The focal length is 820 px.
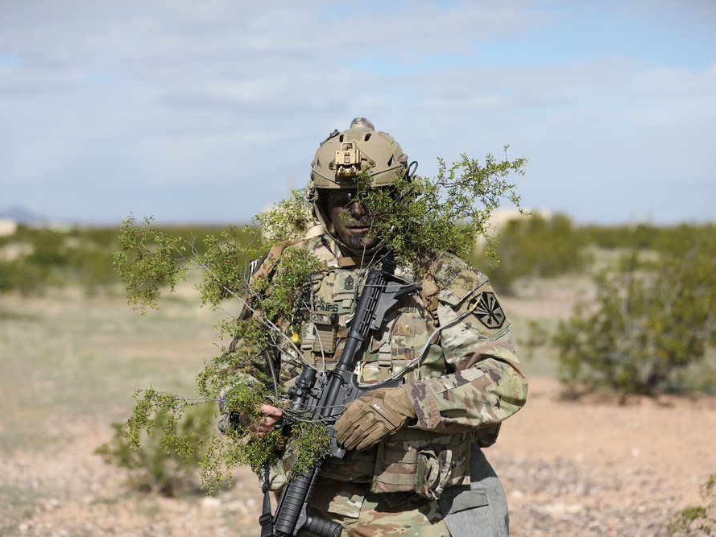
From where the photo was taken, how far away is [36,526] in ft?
18.3

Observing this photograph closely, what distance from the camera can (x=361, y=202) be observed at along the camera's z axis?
266cm

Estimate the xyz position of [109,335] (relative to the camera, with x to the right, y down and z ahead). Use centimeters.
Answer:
(-450, 121, 1486)

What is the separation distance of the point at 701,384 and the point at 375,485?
27.5ft

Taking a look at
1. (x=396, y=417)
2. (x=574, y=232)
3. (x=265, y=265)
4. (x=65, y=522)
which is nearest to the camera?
(x=396, y=417)

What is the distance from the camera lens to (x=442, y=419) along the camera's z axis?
7.91ft

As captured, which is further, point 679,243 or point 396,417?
point 679,243

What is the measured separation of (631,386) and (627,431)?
1.36 meters

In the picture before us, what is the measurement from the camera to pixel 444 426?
2.44 m

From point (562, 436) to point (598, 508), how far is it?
2135 mm

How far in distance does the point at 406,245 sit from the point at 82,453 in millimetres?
5913

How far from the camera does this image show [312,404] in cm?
254

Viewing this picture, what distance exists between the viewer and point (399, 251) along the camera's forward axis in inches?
103

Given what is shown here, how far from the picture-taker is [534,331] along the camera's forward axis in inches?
390

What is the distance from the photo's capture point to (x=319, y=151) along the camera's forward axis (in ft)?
9.15

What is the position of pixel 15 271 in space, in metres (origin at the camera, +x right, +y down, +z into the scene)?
(-7.55, 0.07, 18.12)

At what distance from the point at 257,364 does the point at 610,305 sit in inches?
297

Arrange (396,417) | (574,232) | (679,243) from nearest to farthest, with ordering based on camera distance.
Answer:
(396,417) < (679,243) < (574,232)

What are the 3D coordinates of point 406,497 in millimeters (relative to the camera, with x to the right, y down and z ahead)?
(154, 729, 2603)

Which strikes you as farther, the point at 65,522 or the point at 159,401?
the point at 65,522

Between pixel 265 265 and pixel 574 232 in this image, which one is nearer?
pixel 265 265

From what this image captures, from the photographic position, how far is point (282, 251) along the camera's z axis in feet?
9.17

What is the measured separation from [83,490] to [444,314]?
16.1 ft
